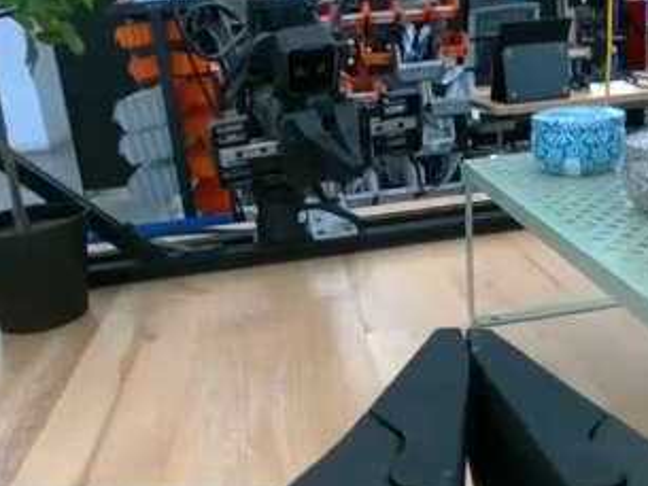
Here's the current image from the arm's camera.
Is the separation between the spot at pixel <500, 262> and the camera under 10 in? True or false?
False.
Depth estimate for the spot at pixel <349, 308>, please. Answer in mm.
625 mm.
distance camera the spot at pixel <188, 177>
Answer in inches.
113.3 in.
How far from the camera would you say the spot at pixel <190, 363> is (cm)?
56.0 cm.
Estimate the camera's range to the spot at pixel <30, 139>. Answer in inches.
145.5 in.
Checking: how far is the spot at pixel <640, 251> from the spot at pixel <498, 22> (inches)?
91.6 in.
